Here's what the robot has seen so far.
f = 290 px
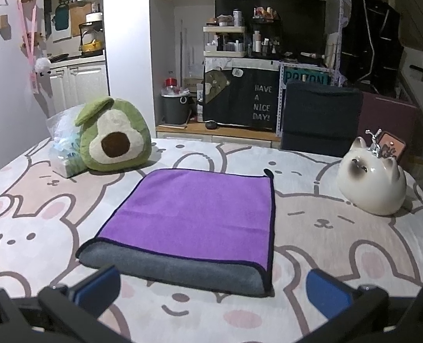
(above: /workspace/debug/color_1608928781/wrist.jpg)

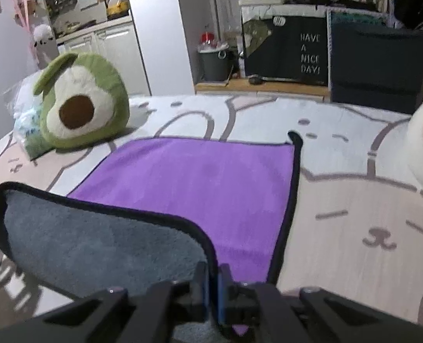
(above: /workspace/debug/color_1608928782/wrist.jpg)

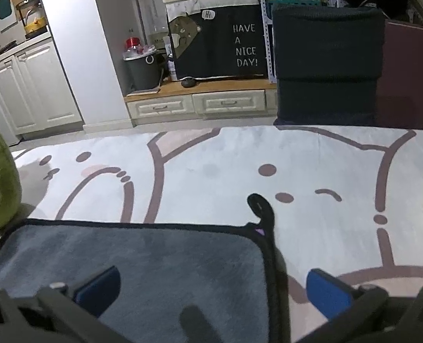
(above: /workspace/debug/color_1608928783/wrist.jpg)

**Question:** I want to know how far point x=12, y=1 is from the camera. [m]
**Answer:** 1.87 meters

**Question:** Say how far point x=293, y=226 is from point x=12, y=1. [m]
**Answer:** 3.06 meters

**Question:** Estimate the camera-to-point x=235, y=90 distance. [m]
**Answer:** 1.81 meters

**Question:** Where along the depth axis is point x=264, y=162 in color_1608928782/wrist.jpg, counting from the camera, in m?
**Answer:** 0.35 meters

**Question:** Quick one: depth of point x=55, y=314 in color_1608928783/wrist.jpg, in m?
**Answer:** 0.07 meters

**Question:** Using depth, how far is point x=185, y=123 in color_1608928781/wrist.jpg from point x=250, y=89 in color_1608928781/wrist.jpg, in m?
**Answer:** 0.63 meters

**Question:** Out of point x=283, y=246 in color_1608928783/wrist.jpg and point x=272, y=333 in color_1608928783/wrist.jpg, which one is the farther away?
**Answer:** Point x=283, y=246 in color_1608928783/wrist.jpg

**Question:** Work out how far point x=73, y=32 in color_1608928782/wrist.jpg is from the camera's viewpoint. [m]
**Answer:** 2.33 meters

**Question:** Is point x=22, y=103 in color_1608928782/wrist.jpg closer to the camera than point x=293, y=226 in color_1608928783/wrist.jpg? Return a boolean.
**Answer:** False

